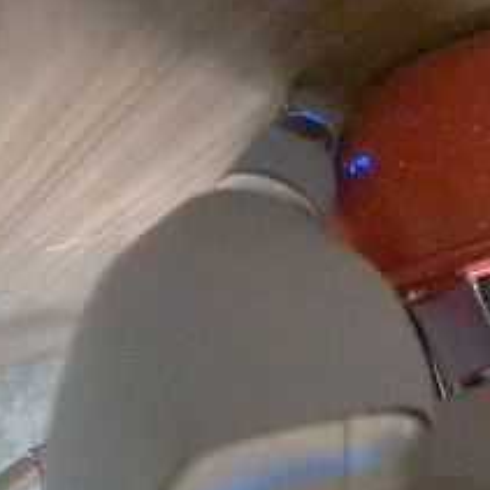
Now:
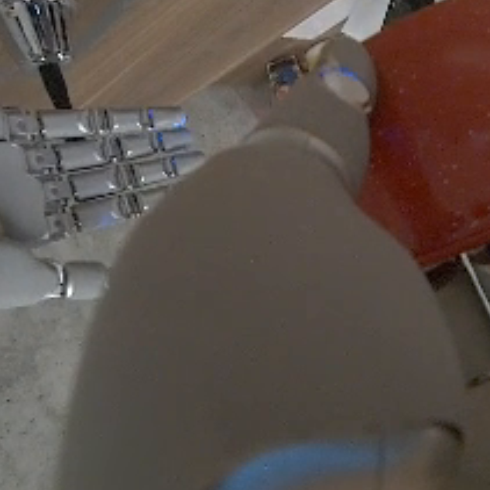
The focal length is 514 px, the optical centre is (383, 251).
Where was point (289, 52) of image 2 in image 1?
hidden
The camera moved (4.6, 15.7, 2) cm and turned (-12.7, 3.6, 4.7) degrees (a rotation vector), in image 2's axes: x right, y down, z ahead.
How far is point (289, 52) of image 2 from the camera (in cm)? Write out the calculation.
Match in image 1: hidden, so can't triangulate
Depth ~ 97.8 cm
